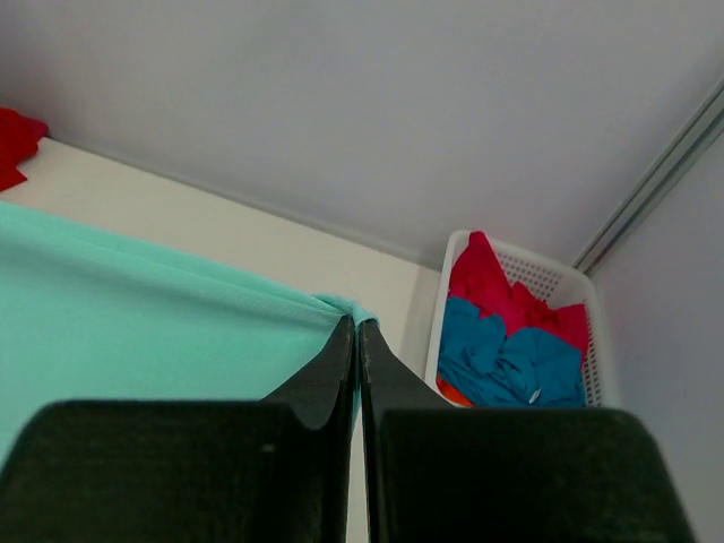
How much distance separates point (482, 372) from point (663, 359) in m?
0.218

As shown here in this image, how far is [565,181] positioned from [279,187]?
0.495m

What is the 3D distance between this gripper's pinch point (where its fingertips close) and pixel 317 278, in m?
0.617

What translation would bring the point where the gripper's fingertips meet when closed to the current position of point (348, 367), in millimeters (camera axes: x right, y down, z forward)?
(0, 4, -50)

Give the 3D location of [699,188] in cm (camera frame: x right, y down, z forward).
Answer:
(43.6, -10.7, 56.9)

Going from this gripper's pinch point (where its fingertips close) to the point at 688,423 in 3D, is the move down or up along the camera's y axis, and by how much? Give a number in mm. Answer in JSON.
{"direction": "down", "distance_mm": 145}

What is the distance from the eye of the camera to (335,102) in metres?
0.693

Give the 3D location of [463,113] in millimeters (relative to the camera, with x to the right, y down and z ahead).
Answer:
(148, -233, 655)

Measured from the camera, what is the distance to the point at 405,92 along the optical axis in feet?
2.148

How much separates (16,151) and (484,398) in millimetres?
879

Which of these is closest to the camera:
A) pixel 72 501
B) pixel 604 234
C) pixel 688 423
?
pixel 72 501

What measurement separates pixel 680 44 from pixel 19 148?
102.6cm

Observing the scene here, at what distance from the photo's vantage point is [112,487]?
30 millimetres

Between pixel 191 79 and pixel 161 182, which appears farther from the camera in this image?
pixel 161 182

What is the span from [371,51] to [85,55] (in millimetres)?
503

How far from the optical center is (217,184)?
2.852 feet

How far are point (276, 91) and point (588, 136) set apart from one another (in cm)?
47.7

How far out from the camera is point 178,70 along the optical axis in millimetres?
721

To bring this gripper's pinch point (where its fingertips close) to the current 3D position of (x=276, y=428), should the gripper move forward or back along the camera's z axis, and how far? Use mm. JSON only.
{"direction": "back", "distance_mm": 114}

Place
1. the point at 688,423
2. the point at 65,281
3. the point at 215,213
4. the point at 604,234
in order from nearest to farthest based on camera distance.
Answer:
the point at 65,281 < the point at 688,423 < the point at 604,234 < the point at 215,213

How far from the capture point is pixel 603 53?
0.560m

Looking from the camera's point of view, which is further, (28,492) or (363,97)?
(363,97)

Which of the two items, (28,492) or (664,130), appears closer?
(28,492)

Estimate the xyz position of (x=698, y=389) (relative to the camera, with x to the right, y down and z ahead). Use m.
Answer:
(0.360, 0.127, 0.471)

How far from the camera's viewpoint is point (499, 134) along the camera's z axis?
0.663m

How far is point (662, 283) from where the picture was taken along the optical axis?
58.6 cm

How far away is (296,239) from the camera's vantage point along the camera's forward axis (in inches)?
32.16
